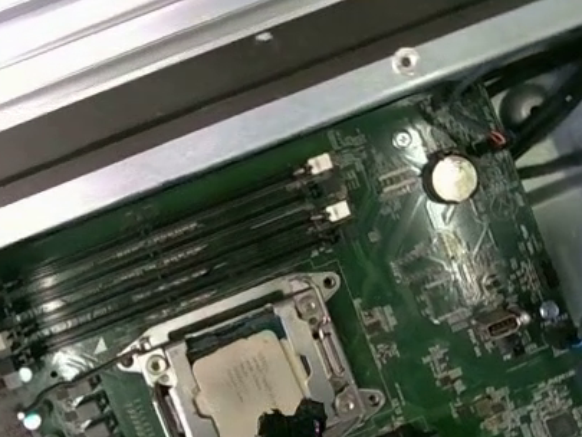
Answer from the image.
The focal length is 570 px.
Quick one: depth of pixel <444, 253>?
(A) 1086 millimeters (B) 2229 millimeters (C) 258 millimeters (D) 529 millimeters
(C)
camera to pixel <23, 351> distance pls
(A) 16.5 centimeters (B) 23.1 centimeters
(B)
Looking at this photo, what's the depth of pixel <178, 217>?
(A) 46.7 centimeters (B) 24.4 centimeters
(B)
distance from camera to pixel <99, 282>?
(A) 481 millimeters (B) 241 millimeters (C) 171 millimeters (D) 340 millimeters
(B)
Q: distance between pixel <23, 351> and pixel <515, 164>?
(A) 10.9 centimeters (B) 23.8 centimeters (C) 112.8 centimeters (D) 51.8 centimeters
(B)
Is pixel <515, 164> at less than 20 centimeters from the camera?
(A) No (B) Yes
(A)
